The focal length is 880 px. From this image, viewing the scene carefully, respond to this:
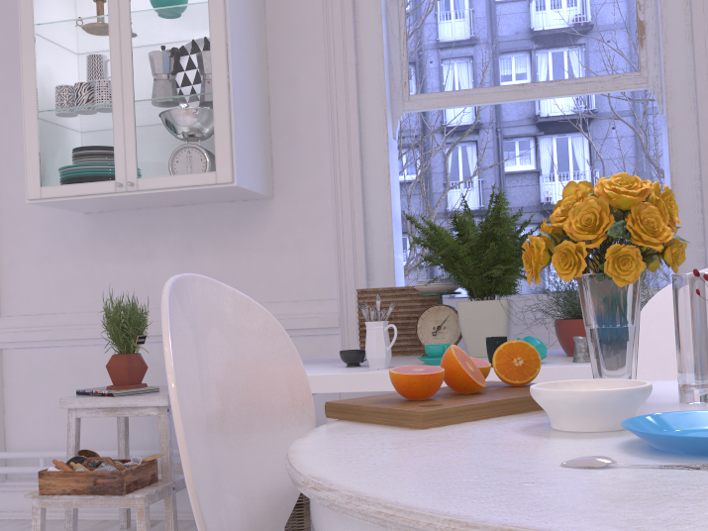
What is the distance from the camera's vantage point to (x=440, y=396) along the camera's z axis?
1.28 m

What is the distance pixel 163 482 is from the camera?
2860 mm

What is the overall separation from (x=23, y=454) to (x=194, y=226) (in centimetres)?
117

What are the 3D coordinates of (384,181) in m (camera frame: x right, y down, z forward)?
(0.12, -0.32, 3.38)

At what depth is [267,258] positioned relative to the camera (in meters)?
3.44

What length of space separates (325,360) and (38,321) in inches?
55.1

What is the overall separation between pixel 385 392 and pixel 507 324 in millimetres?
814

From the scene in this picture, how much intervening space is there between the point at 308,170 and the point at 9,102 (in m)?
1.35

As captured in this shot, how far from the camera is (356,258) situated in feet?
11.0

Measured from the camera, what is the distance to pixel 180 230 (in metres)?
3.54

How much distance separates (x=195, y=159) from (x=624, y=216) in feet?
6.86

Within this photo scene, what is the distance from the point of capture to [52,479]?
2.75m

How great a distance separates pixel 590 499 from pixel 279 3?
3.07 m

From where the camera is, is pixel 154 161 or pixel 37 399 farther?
pixel 37 399

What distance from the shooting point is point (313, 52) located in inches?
135

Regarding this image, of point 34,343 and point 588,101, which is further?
point 588,101

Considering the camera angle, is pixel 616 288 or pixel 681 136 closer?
pixel 616 288

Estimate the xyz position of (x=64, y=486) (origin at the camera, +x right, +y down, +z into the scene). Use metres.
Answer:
(-0.90, 0.69, 2.74)

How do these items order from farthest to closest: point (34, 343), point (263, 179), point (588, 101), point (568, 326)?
point (588, 101) > point (34, 343) > point (263, 179) > point (568, 326)

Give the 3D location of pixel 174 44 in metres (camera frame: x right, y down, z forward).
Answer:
(-0.63, -0.78, 3.13)

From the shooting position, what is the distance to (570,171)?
6.43 m

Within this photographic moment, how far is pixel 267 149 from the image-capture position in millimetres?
3416

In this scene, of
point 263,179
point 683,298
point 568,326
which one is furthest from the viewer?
point 263,179
